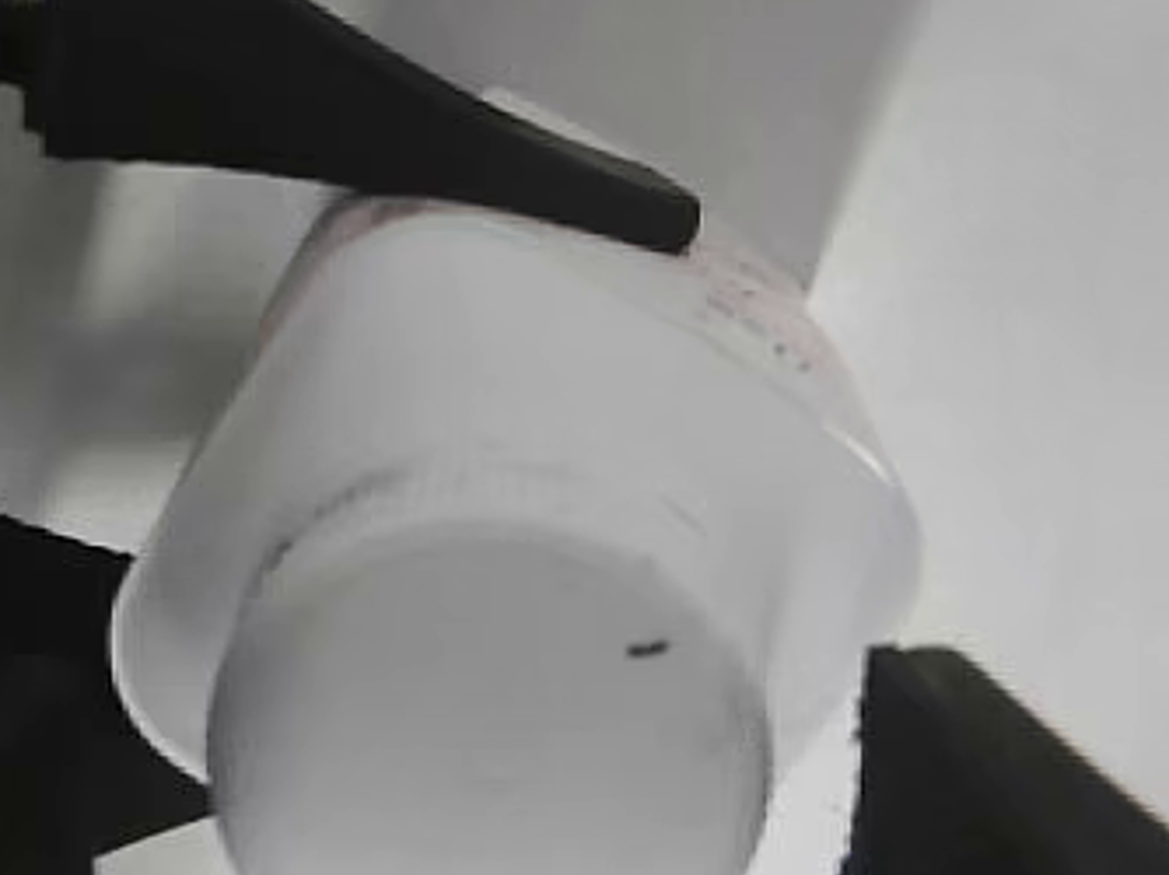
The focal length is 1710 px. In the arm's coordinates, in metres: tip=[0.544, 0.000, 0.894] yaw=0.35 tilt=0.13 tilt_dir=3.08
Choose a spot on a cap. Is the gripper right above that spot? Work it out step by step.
Cap: at (491, 768)
Where the gripper would land: (475, 783)
Offset right in the picture ~ 0.002 m
Offset up in the picture ~ 0.006 m
Picture right, in the arm's axes = (cos(yaw), sin(yaw)) = (cos(0.35), sin(0.35)) = (0.939, 0.343)
Picture up, in the arm's axes = (-sin(yaw), cos(yaw)) = (-0.343, 0.939)
Move = offset right * picture right + offset up * picture up = 0.002 * (0.939, 0.343) + 0.006 * (-0.343, 0.939) = (0.000, 0.006) m
Goal = tip + move = (0.544, 0.000) + (0.000, 0.006) = (0.544, 0.006) m
Distance to move = sqrt(0.000**2 + 0.006**2) = 0.006 m
Lined up (within 0.02 m)? 0.006 < 0.02, so yes
